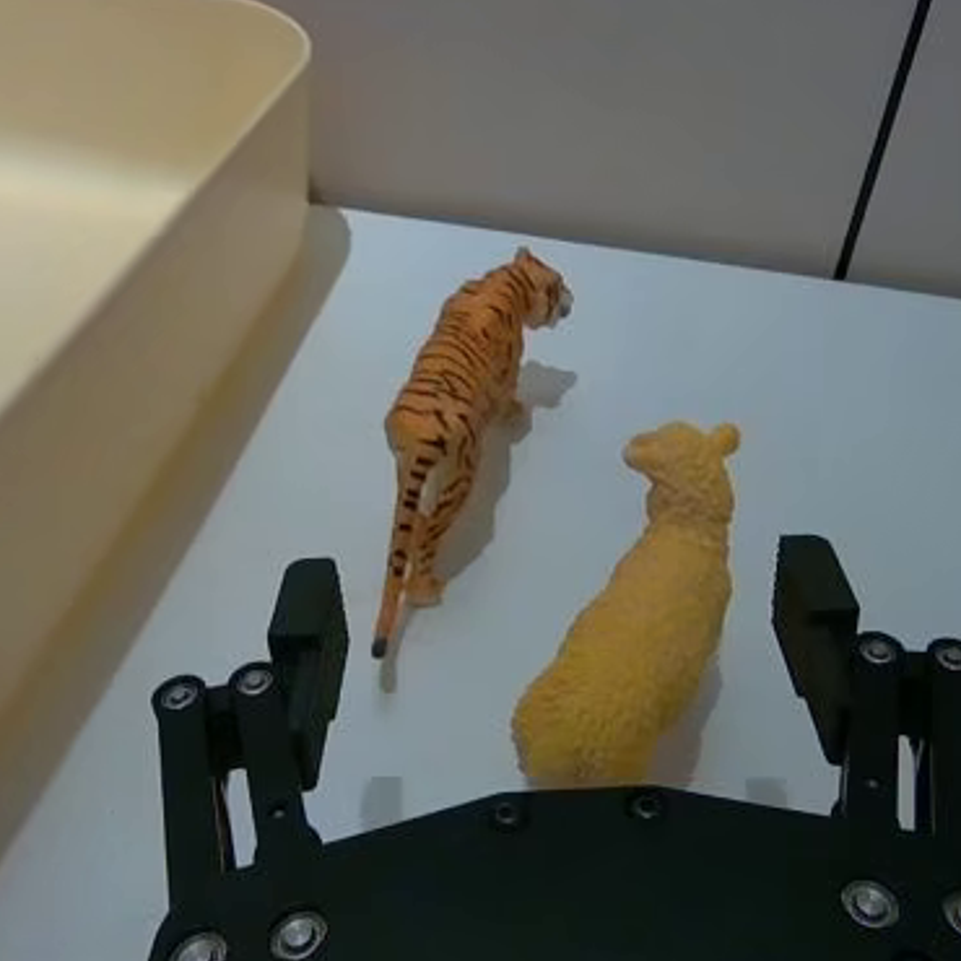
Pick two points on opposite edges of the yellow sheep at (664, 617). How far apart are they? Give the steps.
Physical size ≈ 2.7 cm
Opposite edges: (600, 591), (720, 641)
Size in the image = √((720 - 600)² + (641 - 591)²) = 130 px
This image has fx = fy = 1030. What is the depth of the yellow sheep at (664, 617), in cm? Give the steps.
Depth = focal length × physical size / size in the image = 1030 × 2.7 / 130 = 21.4 cm
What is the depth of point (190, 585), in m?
0.269
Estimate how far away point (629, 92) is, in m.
0.378
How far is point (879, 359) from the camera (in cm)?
36.7
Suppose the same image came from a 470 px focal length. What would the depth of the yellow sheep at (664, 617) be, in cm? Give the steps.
Depth = focal length × physical size / size in the image = 470 × 2.7 / 130 = 9.8 cm
